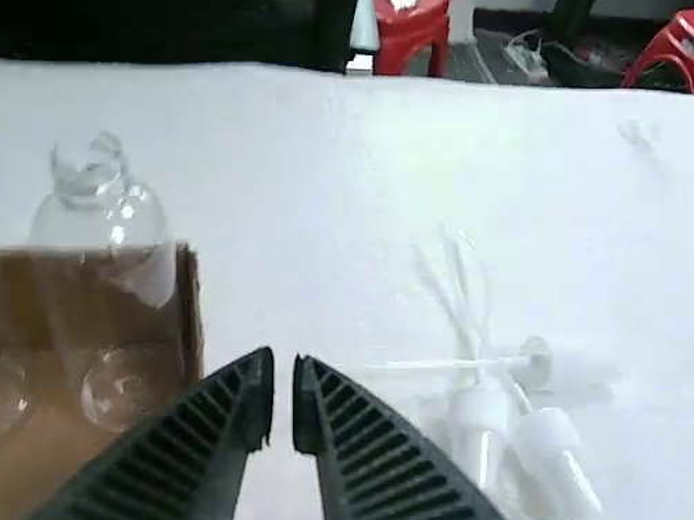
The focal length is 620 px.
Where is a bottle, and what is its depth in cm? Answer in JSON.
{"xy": [102, 241], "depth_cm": 18.3}
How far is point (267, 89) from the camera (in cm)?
42.3
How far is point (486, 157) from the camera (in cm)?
39.0
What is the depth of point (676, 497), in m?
0.245
